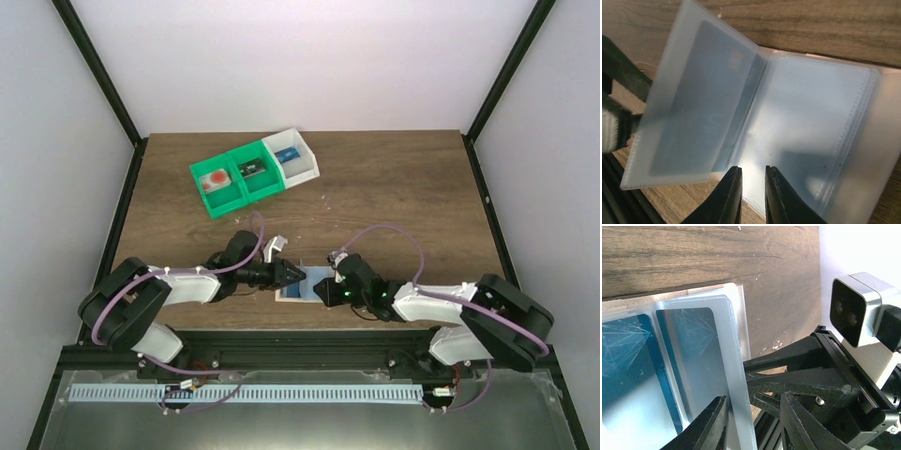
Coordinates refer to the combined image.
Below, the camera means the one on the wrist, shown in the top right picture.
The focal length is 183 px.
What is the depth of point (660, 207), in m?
0.178
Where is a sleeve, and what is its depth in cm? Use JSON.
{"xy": [821, 117], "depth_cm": 9.7}
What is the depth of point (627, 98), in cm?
25.0
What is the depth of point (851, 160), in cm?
8.8
